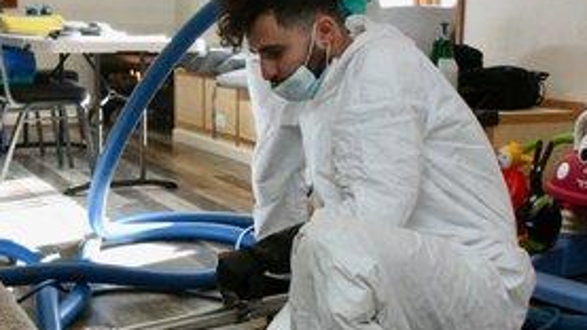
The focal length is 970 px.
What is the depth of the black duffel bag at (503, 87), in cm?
402.7
